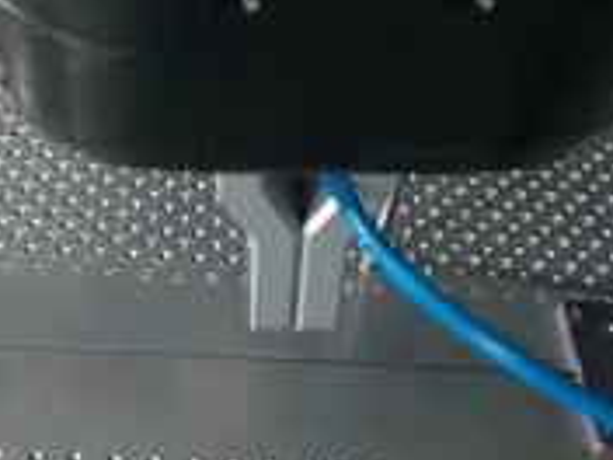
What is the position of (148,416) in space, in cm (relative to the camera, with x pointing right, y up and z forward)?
(-8.4, -9.9, 55.2)

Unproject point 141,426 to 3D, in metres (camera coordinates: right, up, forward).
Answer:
(-0.087, -0.103, 0.548)

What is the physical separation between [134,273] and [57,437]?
0.118 metres

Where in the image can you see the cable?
[513, 360]

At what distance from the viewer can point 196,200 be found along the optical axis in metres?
0.664

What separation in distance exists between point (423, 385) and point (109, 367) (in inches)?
6.84

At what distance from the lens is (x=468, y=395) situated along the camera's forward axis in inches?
23.34

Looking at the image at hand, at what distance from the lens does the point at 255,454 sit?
548 millimetres

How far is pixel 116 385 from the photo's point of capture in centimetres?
56.3

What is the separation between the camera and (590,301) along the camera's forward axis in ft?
2.117

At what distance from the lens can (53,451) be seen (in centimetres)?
53.0

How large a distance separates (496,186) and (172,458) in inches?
11.62

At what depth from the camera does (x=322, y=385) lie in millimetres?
583

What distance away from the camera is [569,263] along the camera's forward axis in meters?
0.672

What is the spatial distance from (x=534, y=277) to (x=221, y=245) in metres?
0.192
